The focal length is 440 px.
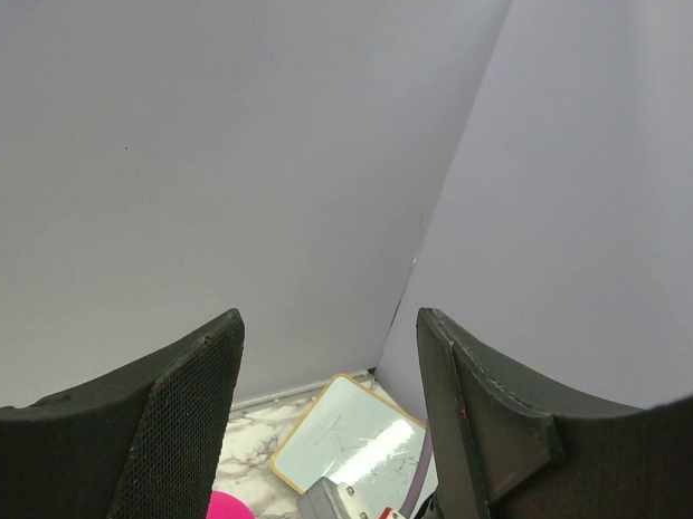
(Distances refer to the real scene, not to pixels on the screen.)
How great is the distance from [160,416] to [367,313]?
3.080 feet

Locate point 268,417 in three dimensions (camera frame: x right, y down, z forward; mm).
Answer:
(-156, 319, 876)

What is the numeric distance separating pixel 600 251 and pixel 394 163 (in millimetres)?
389

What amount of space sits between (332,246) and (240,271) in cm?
18.7

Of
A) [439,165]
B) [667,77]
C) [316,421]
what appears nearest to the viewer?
[667,77]

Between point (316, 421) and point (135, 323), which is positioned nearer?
point (135, 323)

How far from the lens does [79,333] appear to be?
63.4 cm

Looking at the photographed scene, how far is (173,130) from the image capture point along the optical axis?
0.575 m

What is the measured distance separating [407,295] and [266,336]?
36.5 cm

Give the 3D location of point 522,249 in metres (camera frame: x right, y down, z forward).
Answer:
(0.327, -0.019, 0.809)

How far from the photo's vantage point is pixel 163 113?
0.558 metres

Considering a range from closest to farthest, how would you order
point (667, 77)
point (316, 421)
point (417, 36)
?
point (667, 77)
point (417, 36)
point (316, 421)

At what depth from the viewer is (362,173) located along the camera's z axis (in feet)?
2.632

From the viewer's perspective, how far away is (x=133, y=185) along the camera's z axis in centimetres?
58.0

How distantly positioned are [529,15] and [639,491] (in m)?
0.913

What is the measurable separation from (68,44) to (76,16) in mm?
30

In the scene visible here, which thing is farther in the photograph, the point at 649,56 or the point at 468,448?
the point at 649,56

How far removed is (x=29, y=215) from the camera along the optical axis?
0.527 meters

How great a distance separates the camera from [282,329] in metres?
0.876

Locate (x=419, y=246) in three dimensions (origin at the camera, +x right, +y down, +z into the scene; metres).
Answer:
(0.168, -0.031, 1.005)

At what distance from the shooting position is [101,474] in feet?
0.207

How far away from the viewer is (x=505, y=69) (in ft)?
2.677

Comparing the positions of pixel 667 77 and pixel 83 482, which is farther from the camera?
pixel 667 77
